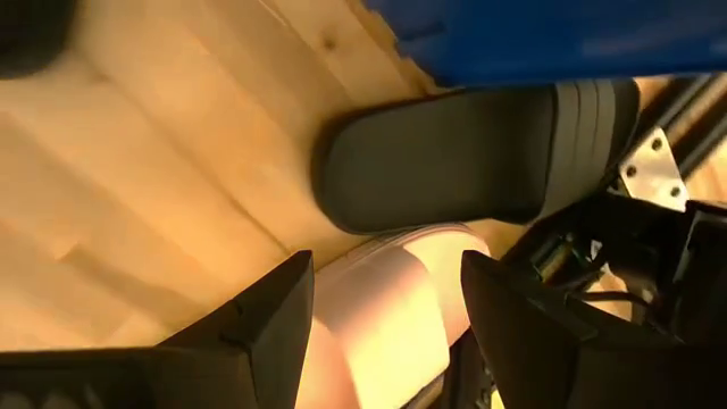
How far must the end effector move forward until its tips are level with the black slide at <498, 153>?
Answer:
about 143 millimetres
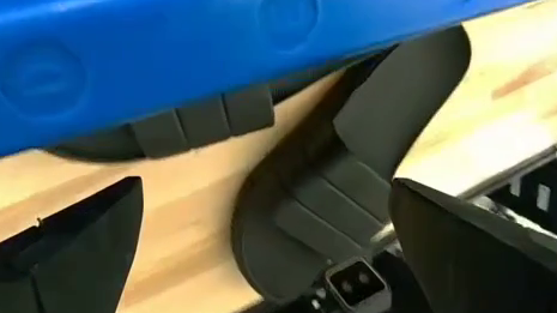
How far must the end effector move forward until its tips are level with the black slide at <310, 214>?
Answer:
about 117 millimetres
